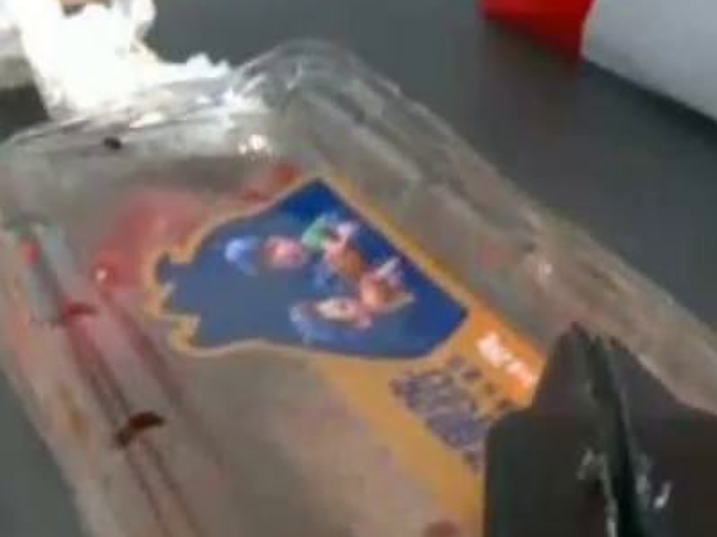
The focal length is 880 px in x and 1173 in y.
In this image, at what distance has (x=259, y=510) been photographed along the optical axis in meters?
0.174

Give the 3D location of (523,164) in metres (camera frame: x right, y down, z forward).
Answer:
(0.055, -0.026, 0.290)

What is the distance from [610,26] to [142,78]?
156 millimetres

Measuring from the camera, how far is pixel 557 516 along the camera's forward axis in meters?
0.104

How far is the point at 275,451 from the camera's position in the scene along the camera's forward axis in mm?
180

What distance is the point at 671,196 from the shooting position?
273 millimetres

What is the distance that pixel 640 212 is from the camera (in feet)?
0.874

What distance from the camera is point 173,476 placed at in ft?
0.587

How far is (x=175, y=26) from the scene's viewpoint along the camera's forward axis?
0.372 meters

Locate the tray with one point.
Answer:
(284, 340)

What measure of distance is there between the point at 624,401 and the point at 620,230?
0.475ft

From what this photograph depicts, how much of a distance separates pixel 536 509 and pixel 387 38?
10.93 inches

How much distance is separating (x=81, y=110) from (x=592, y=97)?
6.87 inches

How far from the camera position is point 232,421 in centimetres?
18.5

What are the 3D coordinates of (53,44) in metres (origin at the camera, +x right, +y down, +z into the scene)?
(-0.087, -0.048, 0.280)

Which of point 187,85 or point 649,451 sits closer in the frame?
point 649,451

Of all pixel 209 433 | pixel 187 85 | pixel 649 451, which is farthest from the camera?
pixel 187 85
